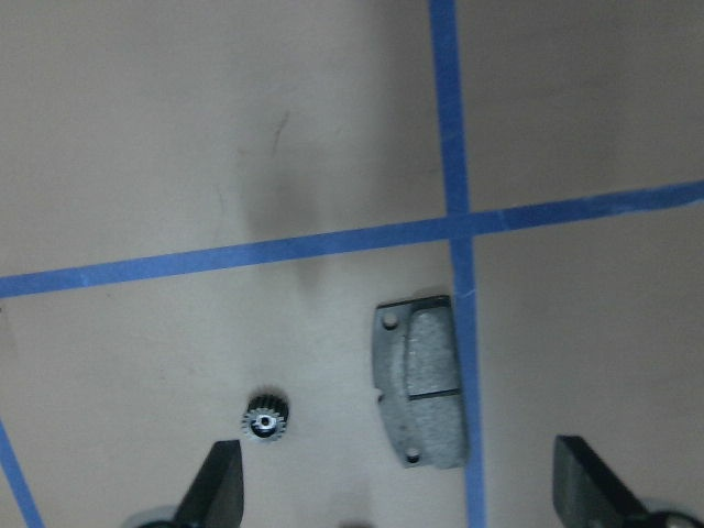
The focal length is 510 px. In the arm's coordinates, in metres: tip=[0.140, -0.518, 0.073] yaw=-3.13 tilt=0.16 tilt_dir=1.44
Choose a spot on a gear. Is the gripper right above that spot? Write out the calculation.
Gear: at (265, 418)
Going straight down, the gripper lands at: (386, 344)
Offset right in the image ≈ -0.058 m
Offset up in the image ≈ -0.038 m
Image right, in the arm's axes = (cos(yaw), sin(yaw)) = (cos(-3.13), sin(-3.13)) = (-1.000, -0.012)
Image up, in the arm's axes = (-sin(yaw), cos(yaw)) = (0.012, -1.000)
Move = offset right × image right + offset up × image up = -0.058 × (-1.000, -0.012) + (-0.038) × (0.012, -1.000) = (0.058, 0.039) m
New position = tip + move = (0.140, -0.518) + (0.058, 0.039) = (0.198, -0.479) m
Distance to move = √(0.058² + 0.039²) = 0.070 m
Lined up (within 0.02 m)? 0.070 ≥ 0.02, so no
